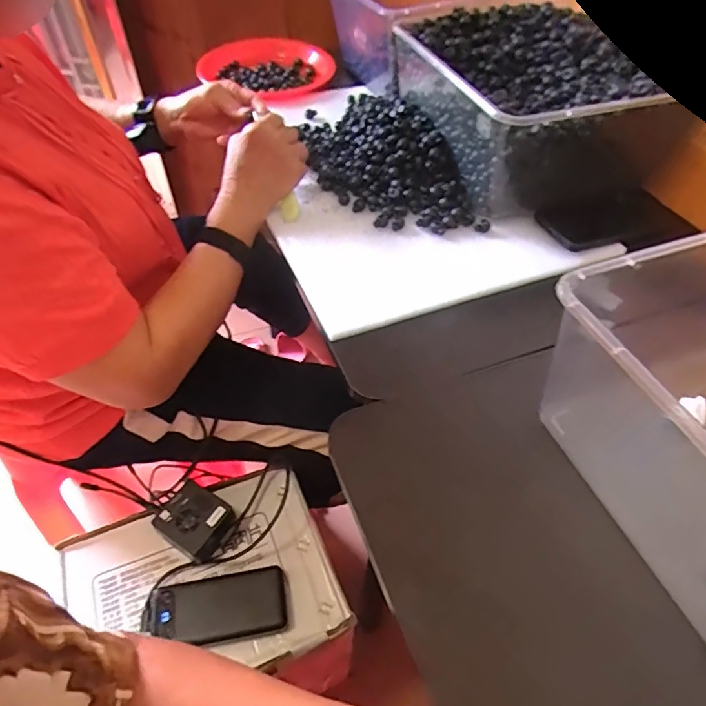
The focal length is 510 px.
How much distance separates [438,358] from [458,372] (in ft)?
0.078

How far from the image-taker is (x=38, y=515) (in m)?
0.823

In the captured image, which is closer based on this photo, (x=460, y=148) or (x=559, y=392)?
(x=559, y=392)

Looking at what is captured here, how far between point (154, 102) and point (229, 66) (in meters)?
0.239

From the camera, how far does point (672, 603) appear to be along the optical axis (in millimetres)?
367

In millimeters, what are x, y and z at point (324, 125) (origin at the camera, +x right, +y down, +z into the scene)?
(-43, -343, 773)

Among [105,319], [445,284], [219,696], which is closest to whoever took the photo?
[219,696]

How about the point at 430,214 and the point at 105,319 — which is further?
the point at 430,214

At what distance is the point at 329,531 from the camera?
1.137 meters

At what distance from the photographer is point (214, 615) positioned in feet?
1.963

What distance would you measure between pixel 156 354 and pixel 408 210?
0.342 metres

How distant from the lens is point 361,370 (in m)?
0.478

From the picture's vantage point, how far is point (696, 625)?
1.167ft

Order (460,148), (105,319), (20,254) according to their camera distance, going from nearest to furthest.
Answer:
(20,254), (105,319), (460,148)

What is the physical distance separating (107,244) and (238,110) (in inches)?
10.63

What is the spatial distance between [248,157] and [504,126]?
28.8cm

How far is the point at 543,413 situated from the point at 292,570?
394 mm

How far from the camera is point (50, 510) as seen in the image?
823 mm

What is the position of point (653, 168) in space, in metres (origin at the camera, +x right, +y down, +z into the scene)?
(0.377, -0.231, 0.644)

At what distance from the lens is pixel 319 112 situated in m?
0.809

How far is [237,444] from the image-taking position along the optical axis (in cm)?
69.0

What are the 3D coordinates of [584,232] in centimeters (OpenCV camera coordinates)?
(31.4, -16.3, 69.4)

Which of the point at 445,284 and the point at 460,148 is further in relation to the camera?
the point at 460,148
